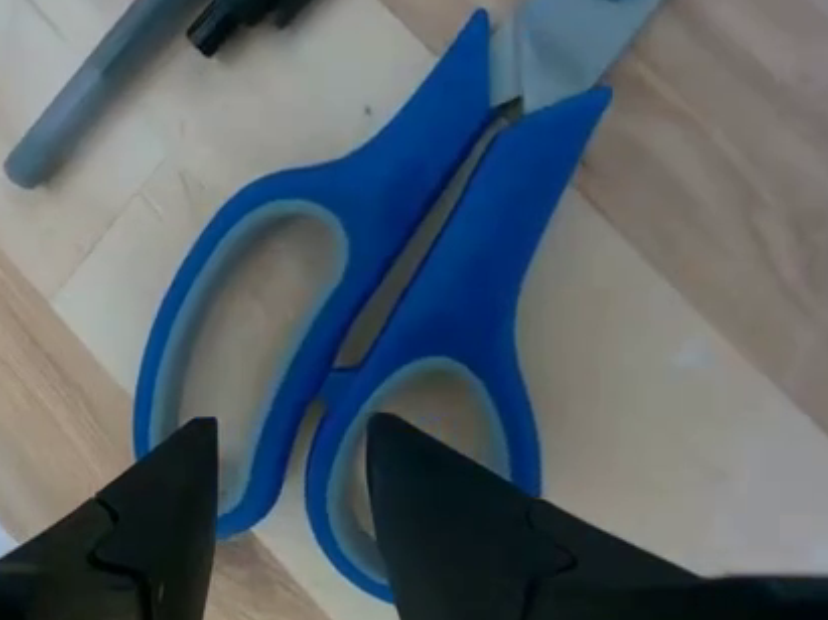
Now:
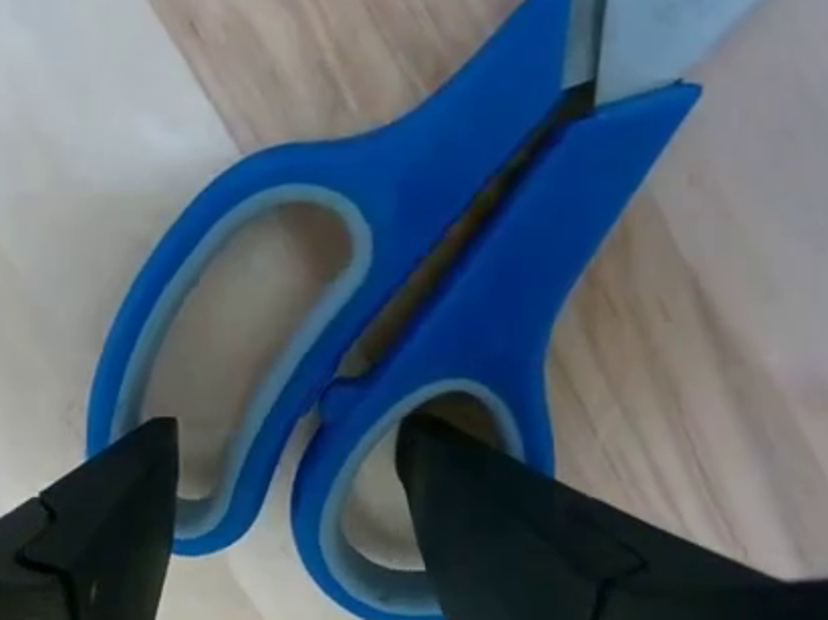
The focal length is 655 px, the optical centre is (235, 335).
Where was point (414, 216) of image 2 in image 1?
moved
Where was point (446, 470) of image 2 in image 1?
on the gripper
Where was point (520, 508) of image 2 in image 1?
on the gripper
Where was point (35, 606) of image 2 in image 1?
on the gripper
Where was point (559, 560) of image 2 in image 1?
on the gripper
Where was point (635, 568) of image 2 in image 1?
on the gripper
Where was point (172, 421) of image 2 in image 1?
on the gripper
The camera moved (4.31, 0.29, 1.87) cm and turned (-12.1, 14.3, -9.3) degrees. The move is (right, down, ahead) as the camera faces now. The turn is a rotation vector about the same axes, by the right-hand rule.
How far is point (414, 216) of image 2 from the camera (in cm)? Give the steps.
Same point in image 1: it moved, so can't triangulate
Depth ≈ 8.6 cm
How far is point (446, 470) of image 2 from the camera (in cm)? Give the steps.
Same point in image 1: it moves with the camera, so can't triangulate
Depth ≈ 8.8 cm
